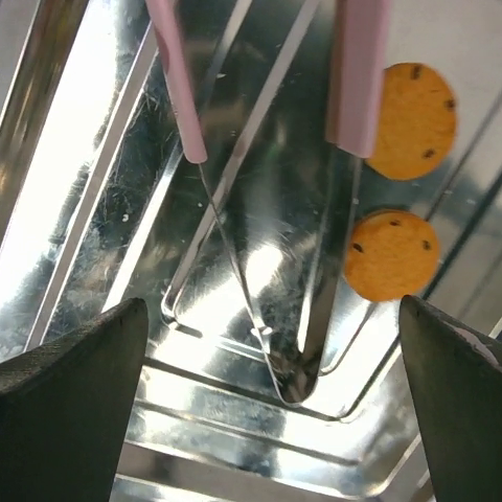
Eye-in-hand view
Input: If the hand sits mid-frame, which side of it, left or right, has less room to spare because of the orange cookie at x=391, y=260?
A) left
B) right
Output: B)
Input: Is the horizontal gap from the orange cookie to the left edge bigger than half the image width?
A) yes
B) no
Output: A)
